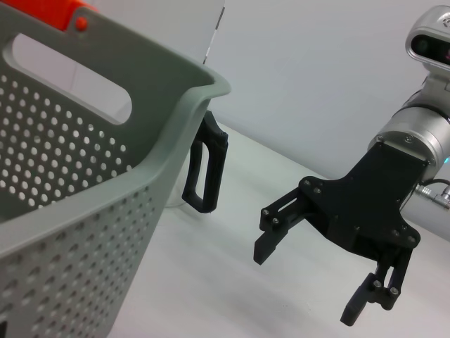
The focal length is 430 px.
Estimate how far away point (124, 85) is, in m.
0.28
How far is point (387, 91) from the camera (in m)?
0.77
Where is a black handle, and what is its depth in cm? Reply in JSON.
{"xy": [209, 135], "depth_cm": 43.8}
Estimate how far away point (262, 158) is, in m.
0.78
